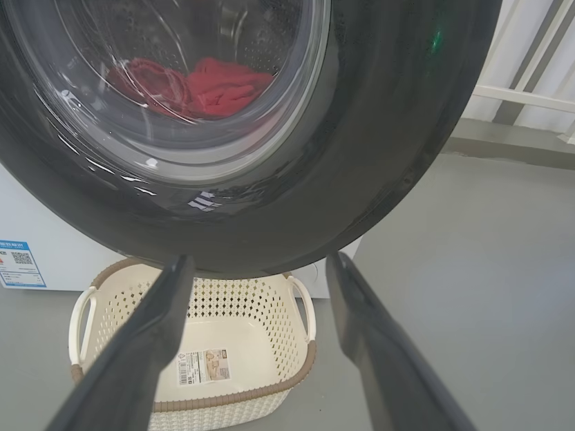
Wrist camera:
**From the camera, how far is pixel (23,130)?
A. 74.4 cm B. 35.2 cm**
B

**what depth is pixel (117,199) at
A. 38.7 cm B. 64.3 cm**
A

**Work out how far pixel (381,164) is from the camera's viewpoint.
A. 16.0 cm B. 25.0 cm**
B

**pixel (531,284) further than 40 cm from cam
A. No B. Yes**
B

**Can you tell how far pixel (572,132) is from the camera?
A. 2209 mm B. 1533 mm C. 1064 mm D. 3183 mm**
B

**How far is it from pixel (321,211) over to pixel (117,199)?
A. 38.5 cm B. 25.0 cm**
B

